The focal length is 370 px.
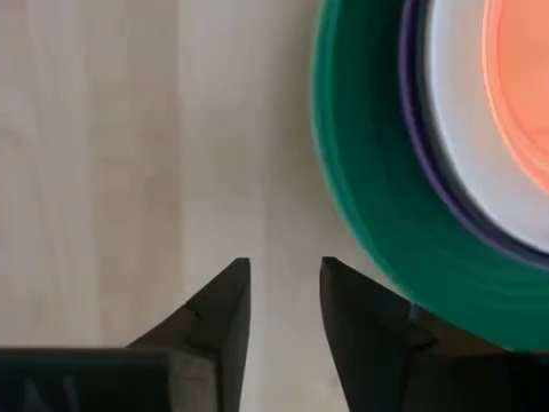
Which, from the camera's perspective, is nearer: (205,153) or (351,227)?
(351,227)

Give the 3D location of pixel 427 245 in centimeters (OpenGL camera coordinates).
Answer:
(7.2, -1.9, -18.3)

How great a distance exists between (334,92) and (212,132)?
7.2 cm

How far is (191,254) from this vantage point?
211mm

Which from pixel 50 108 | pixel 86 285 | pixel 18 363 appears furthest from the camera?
pixel 86 285

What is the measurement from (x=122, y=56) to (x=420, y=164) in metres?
0.15

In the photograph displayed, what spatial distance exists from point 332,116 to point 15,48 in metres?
0.16

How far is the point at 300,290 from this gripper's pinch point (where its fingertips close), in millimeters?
124

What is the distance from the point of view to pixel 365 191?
169 mm

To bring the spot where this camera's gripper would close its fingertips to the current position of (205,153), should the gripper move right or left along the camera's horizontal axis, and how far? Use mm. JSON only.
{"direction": "left", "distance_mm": 40}

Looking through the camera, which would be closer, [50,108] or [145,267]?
[50,108]

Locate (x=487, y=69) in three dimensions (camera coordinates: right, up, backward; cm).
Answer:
(8.6, 5.5, -15.6)

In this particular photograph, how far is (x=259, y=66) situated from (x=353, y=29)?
57 millimetres

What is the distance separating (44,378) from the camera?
0.111ft

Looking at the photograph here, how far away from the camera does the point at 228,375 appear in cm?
6.6

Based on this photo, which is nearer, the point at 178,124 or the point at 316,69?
the point at 316,69

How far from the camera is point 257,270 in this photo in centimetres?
22.1

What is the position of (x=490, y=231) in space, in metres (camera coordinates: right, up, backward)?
(0.097, -0.012, -0.175)

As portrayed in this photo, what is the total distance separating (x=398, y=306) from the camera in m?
0.08

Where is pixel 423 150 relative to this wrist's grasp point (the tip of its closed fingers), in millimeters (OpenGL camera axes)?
(61, 42, -52)

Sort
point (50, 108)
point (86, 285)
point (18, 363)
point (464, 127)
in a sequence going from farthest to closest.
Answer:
point (86, 285)
point (50, 108)
point (464, 127)
point (18, 363)

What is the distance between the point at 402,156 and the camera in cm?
17.2

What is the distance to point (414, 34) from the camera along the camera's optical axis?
0.15 metres

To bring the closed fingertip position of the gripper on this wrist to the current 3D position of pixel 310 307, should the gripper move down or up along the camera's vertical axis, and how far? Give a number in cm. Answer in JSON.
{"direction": "down", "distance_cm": 4.4}

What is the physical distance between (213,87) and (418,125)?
10.2 cm

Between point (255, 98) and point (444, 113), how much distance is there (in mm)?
93

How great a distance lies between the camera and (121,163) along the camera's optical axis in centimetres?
19.2
